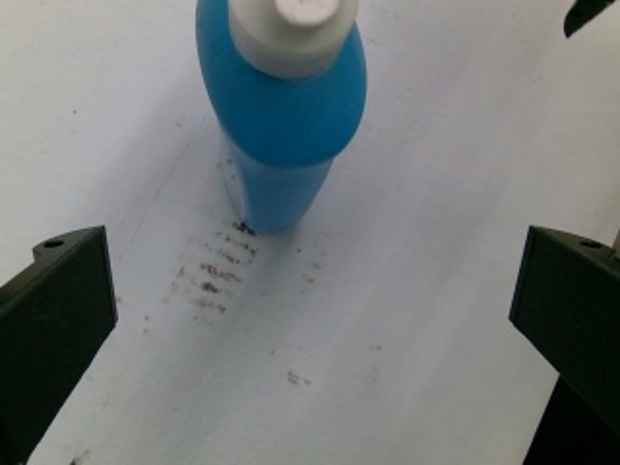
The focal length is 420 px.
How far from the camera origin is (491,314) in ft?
0.990

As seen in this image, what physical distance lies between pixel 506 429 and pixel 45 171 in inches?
14.02

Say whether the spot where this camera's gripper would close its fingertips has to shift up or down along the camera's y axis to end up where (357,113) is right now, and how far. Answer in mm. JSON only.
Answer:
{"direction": "up", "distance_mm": 45}

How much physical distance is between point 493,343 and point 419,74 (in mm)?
199

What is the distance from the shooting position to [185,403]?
26.3cm

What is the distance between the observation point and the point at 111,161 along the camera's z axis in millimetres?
275

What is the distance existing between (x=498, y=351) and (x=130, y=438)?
9.87 inches

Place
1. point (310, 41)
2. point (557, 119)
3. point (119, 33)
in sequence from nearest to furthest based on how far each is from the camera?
point (310, 41)
point (119, 33)
point (557, 119)

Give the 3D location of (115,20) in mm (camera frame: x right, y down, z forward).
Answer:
(-139, -152, 288)

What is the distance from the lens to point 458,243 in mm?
305

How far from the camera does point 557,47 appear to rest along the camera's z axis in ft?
1.109

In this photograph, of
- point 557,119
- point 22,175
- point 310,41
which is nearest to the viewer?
point 310,41

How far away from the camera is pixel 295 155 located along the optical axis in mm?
131

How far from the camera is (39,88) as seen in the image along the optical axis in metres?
0.274

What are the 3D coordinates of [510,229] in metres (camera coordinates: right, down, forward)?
(0.142, -0.002, 0.312)

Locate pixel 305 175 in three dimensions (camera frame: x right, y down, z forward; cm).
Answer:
(-0.2, -2.0, 14.9)

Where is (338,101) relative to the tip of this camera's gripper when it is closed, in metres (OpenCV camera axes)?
(0.008, -0.047, 0.013)

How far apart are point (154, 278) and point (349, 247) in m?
0.133

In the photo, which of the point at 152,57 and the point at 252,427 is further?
the point at 152,57

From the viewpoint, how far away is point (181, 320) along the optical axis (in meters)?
0.269

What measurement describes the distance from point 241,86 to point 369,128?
19.9 cm

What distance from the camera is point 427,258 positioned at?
300 millimetres

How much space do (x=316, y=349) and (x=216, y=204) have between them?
0.118m

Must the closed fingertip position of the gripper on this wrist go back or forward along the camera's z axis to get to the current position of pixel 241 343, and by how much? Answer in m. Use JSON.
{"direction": "forward", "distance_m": 0.159}

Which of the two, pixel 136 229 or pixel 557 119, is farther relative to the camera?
pixel 557 119

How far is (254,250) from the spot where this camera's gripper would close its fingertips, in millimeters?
173
